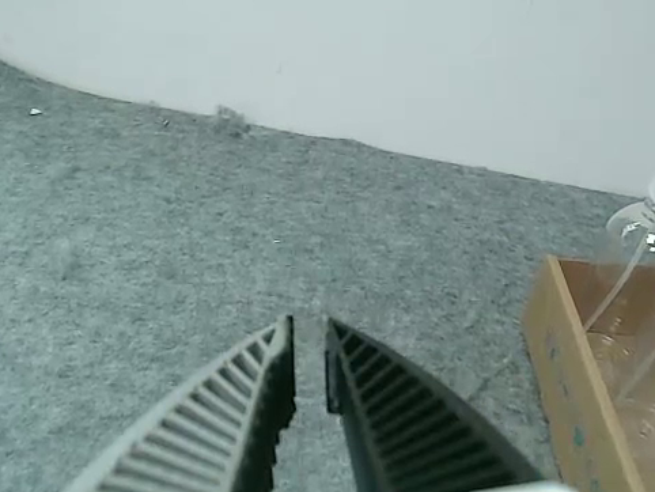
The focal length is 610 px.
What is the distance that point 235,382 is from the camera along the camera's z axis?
0.354 feet

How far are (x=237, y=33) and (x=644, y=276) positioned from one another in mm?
343

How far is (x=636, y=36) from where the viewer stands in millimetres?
402

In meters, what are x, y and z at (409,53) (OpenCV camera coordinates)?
(0.061, -0.142, 0.448)

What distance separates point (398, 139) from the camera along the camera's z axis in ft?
1.61

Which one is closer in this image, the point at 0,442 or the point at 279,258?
the point at 0,442

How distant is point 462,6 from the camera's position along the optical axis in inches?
16.48

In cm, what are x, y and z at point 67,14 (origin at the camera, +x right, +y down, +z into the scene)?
(-20.8, -18.6, 49.9)

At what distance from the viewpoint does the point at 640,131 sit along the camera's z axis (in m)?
0.44

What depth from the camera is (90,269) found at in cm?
35.9

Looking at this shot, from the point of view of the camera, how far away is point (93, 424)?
0.28 m

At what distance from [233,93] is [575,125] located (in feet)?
0.89

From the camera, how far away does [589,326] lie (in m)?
0.33

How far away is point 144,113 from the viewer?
0.51m

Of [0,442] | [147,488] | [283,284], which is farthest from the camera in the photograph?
[283,284]

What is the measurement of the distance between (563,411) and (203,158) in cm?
31.2

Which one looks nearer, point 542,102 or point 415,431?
point 415,431

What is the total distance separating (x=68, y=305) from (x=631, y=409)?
0.29m

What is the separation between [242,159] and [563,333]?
0.912ft

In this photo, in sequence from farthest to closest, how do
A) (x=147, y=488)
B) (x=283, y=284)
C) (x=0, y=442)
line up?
(x=283, y=284)
(x=0, y=442)
(x=147, y=488)

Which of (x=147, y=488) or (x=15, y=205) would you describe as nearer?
(x=147, y=488)

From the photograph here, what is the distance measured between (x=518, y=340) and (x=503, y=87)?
204mm

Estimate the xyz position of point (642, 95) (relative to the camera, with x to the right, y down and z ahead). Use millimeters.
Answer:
(223, -107, 424)
